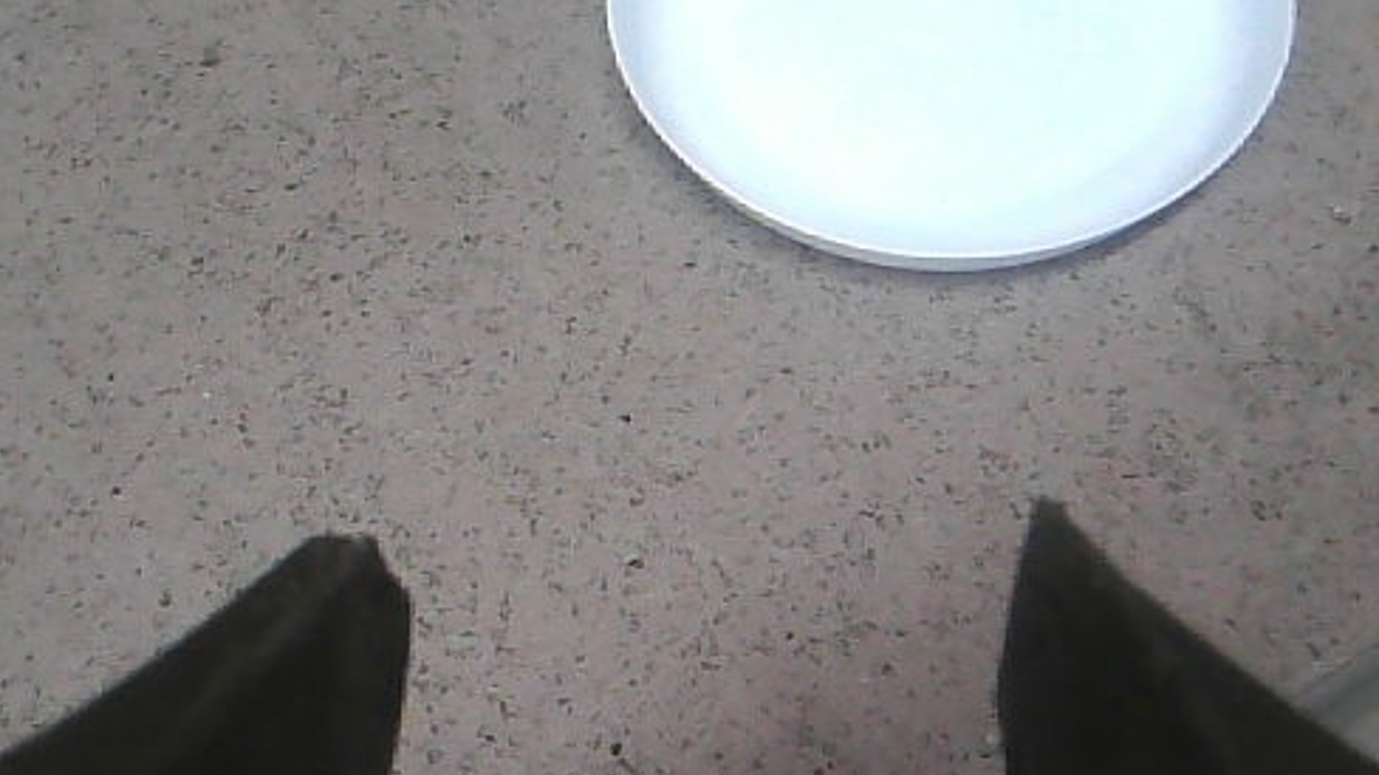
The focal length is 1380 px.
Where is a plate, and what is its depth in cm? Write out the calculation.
Position in the image: (953, 4)
Edge pixels: (603, 9), (1295, 9)
Size in the image = 1295 - 603 = 692 px
Real size ~ 18.3 cm
Distance = focal length * real size / size in the image = 1380 * 18.3 / 692 = 36.5 cm
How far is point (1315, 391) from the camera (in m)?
0.332
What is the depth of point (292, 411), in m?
0.346
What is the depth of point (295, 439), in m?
0.342
